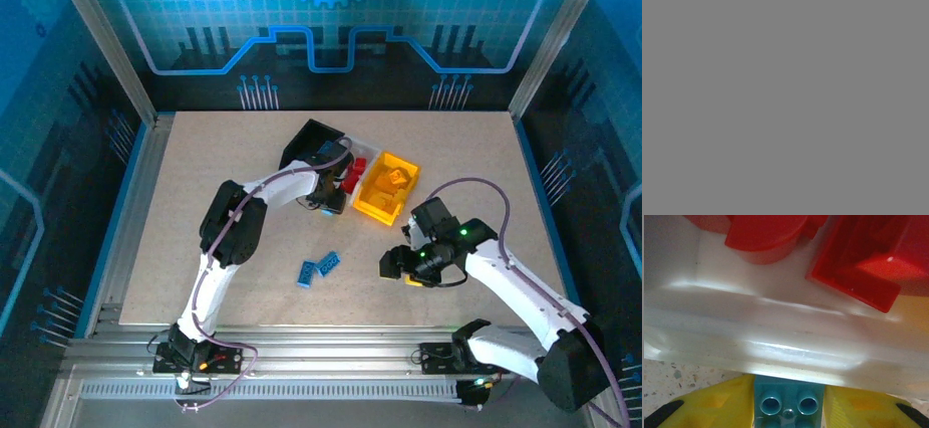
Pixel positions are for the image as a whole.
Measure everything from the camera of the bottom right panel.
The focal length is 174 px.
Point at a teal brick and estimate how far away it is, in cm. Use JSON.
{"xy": [789, 403], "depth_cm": 7.9}
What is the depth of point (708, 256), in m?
0.078
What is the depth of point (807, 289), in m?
0.084
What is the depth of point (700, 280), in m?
0.081
